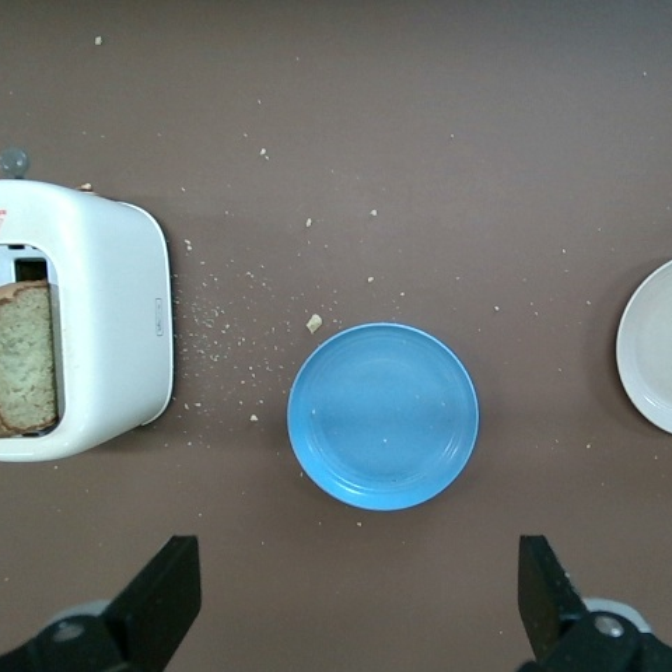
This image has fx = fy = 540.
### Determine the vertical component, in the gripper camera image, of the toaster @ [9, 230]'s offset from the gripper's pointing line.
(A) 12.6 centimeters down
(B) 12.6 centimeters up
B

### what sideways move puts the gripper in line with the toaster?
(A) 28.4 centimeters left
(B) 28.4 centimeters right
A

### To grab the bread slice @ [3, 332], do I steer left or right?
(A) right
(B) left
B

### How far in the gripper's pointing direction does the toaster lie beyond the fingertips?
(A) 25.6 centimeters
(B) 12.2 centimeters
A

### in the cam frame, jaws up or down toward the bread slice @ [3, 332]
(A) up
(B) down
A

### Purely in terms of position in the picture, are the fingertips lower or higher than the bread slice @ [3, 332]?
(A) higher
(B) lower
B

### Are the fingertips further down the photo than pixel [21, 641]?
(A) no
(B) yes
A

